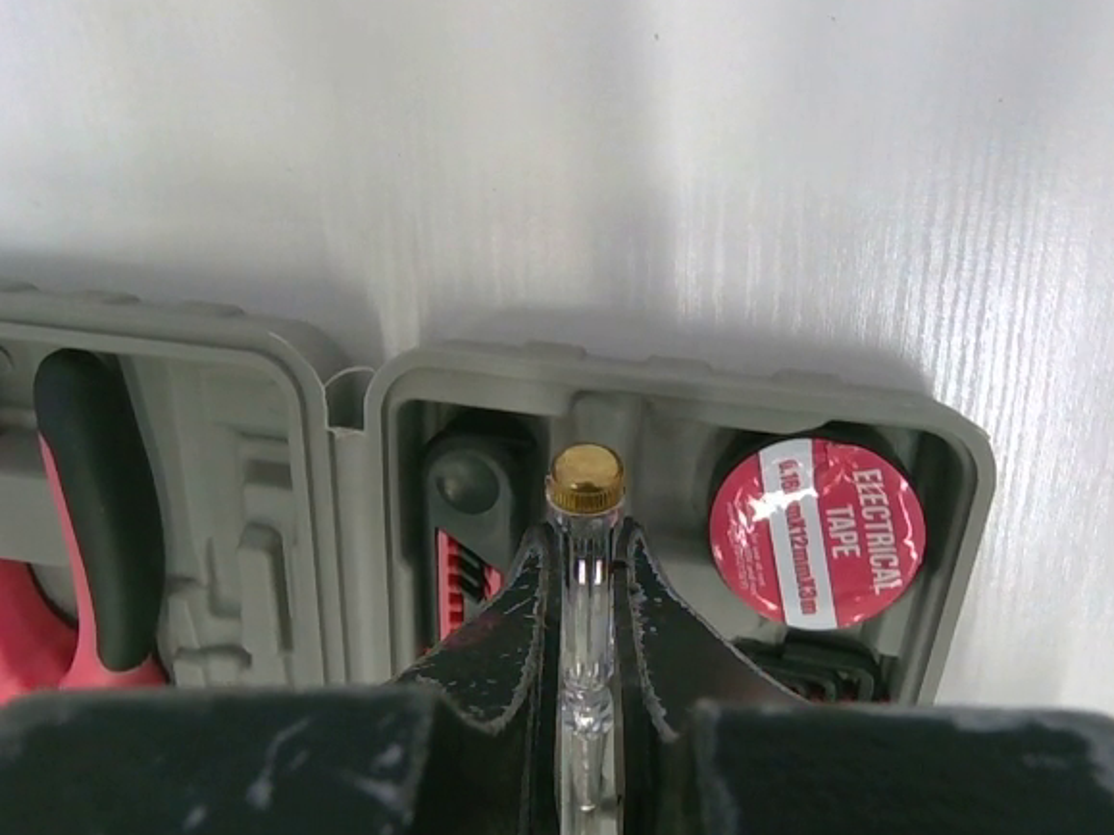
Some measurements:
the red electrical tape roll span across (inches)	1.6
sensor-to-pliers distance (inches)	6.7
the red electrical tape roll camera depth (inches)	5.9
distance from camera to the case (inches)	6.9
